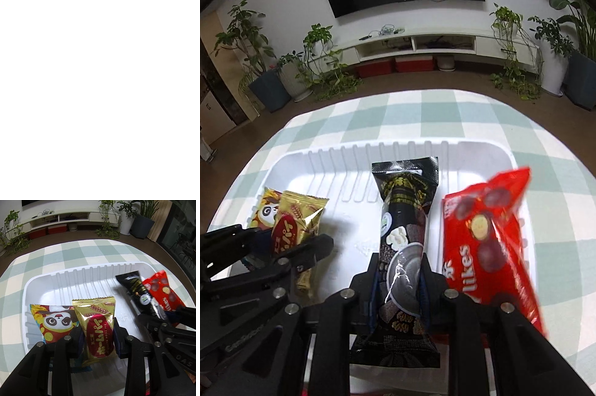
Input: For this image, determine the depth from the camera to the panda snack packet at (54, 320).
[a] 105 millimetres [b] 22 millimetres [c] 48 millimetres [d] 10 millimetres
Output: [a] 105 millimetres
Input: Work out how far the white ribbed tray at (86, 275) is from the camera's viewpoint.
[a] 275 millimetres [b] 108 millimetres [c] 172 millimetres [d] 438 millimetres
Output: [c] 172 millimetres
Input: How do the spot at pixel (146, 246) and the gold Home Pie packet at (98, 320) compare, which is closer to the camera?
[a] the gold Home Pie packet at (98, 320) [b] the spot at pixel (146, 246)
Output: [a] the gold Home Pie packet at (98, 320)
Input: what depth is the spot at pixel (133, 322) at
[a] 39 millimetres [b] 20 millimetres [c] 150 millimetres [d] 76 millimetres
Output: [c] 150 millimetres
